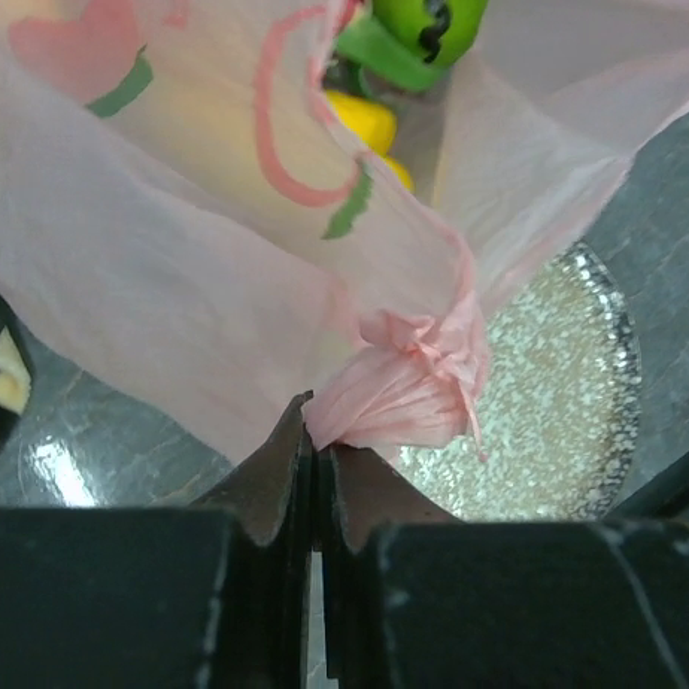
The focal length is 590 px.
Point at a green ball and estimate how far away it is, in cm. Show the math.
Location: (431, 11)
Edge pixels: (379, 20), (479, 20)
Span in pixels = 479 − 379 = 100 px
Real span ≈ 6.3 cm
Depth = focal length × real span ÷ span in pixels = 590 × 6.3 ÷ 100 = 37.2 cm
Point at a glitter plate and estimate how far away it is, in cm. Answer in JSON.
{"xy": [558, 412], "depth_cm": 43.4}
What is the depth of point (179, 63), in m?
0.264
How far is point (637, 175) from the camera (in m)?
0.489
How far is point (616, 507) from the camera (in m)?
0.460
